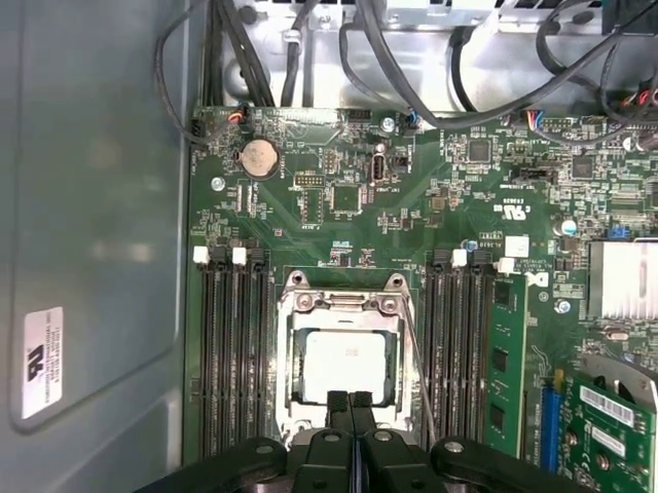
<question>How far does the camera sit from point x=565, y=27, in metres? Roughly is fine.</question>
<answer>0.24</answer>
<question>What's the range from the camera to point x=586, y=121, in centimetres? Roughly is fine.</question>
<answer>23</answer>
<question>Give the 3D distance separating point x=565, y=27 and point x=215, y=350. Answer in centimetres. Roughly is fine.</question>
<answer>28</answer>
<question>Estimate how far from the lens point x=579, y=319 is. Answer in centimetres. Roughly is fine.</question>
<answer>23</answer>
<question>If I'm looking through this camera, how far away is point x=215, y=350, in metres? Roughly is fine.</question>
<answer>0.23</answer>
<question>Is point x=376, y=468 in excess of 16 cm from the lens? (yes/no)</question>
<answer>No</answer>
